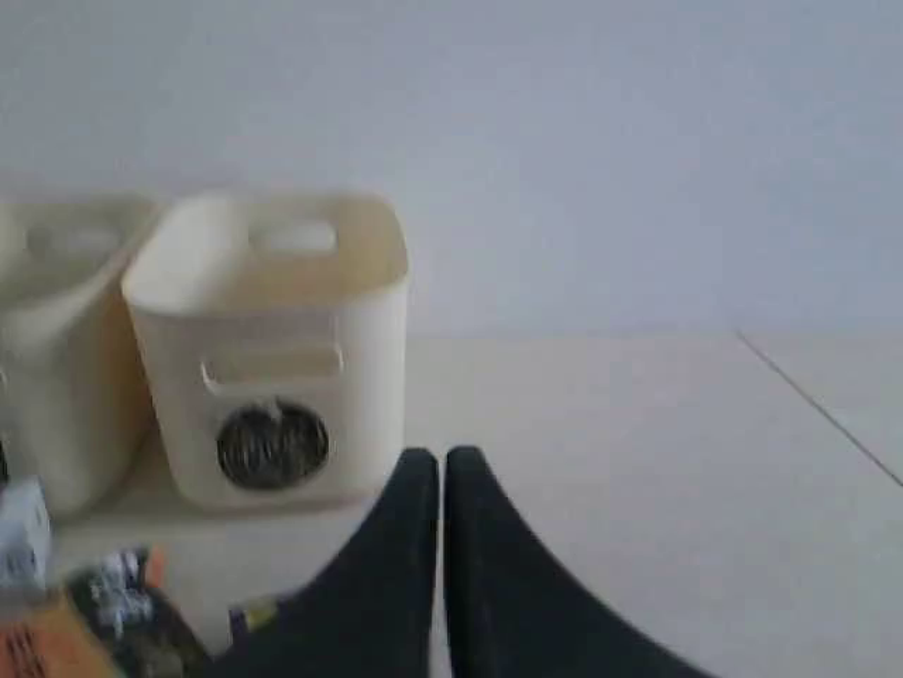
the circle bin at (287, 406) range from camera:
42 cm
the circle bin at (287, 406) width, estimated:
16 cm
